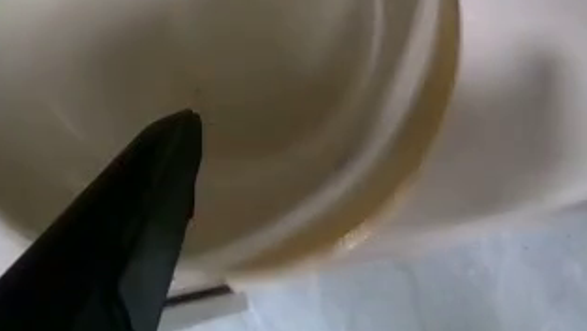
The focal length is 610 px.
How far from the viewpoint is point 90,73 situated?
212 millimetres

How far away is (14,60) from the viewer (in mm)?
207

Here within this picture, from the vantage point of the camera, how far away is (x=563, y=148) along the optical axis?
203 millimetres

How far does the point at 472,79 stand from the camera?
0.217 m

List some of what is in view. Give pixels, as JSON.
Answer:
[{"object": "bowl", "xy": [180, 34]}]

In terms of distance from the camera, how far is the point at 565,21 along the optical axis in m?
0.207

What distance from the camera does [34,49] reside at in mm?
209

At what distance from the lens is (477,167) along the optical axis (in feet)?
0.712

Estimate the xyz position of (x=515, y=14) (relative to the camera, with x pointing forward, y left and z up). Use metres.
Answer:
(0.213, -0.080, 0.055)

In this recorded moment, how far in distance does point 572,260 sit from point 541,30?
420mm

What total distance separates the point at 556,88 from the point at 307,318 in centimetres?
50.7

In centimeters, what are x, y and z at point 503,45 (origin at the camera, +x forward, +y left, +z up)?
(21.4, -7.6, 4.3)

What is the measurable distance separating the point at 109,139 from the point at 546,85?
0.149m

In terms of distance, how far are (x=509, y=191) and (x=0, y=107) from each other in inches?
6.54

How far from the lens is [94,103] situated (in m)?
0.212
